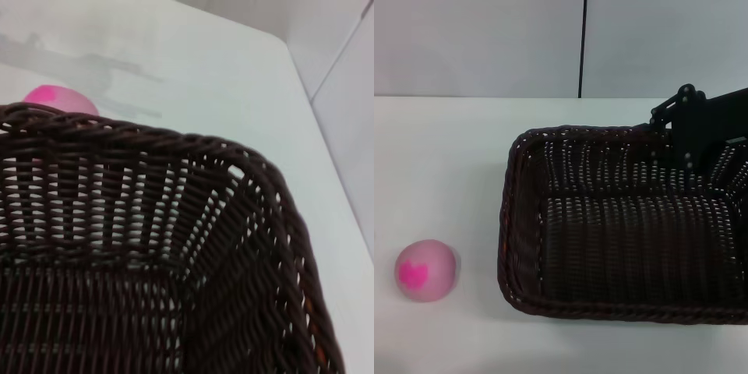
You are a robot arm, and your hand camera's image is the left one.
Estimate how far from the lens the basket @ <133, 233> is. (Unit: mm) Tell me briefly. I'd say 334 millimetres.
How far from the camera would you say the point at <49, 280> is (mm)? Tell me briefly. It's 325 millimetres away.
Checking: how far is the point at <203, 98> from my camera right now (mm)? Tell me briefly. It's roughly 589 millimetres from the lens.
Quick one: the point at <303, 89> nearer the lens than the point at <326, 253>? No.
At what distance from the camera does the point at <83, 279> appear (mm)? Tell me briefly. About 334 millimetres from the camera.
How much larger is the depth of the point at <372, 254> than that of the point at <15, 326> (mm)? Tell me briefly. Something like 162 millimetres.
